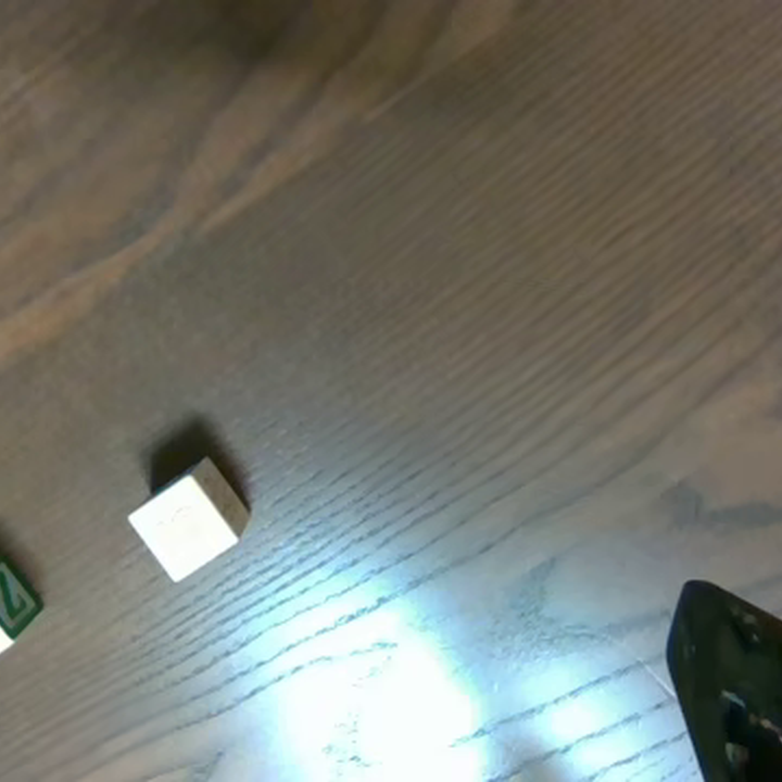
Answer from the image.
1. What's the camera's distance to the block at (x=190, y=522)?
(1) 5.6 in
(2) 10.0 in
(2) 10.0 in
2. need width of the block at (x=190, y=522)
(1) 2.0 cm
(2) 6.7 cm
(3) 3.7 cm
(3) 3.7 cm
